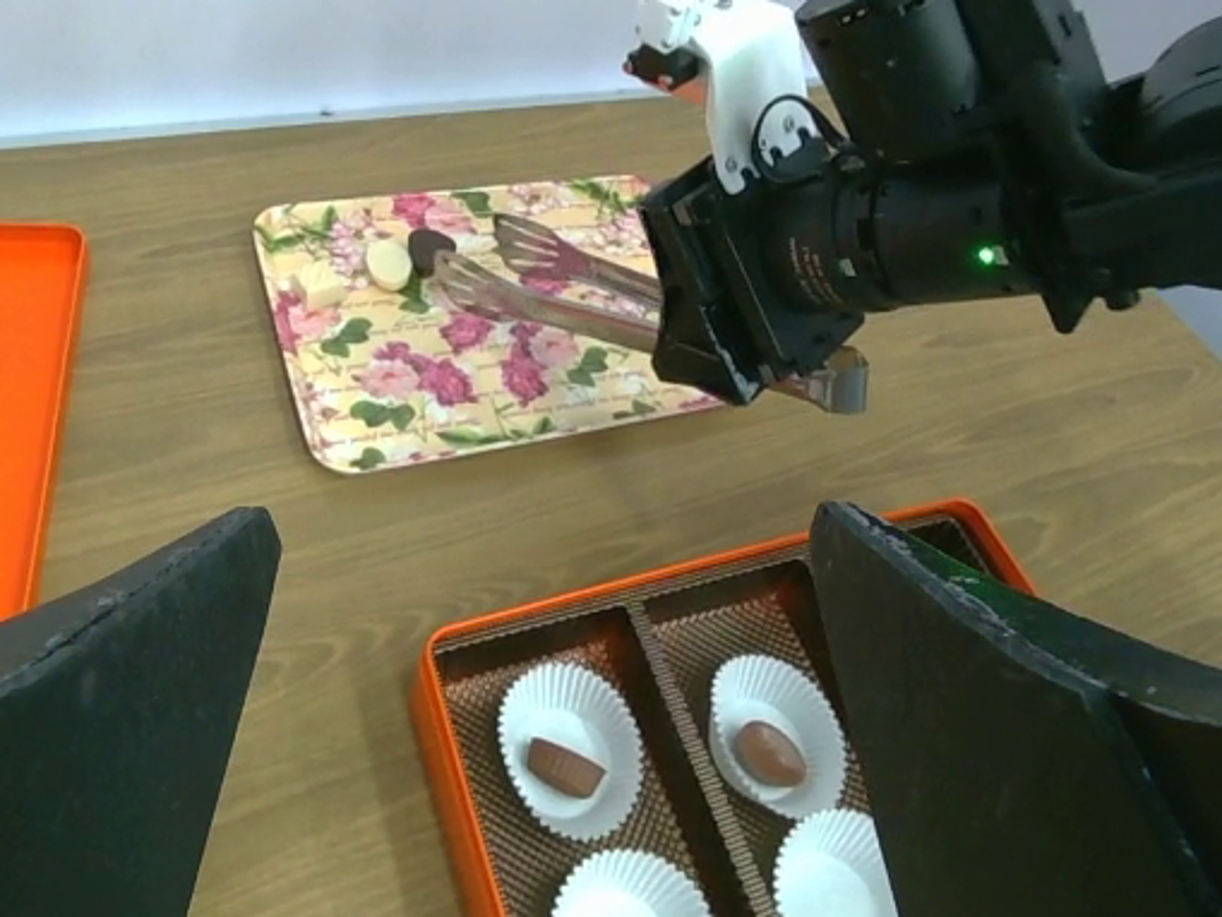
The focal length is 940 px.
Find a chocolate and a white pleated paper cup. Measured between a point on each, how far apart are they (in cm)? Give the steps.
Chocolate: pixel (555, 764), depth ~ 42.7 cm
White pleated paper cup: pixel (630, 915), depth ~ 39.2 cm
Difference in the image plane ~ 6.0 cm
Depth difference = 42.7 - 39.2 = 3.5 cm
Total distance = sqrt(difference in the image plane**2 + depth difference**2) = sqrt(6.0**2 + 3.5**2) = 6.9 cm
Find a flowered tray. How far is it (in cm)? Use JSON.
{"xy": [402, 380], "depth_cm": 55.8}
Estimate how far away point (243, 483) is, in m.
0.498
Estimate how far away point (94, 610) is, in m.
0.099
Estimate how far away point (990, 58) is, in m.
0.282
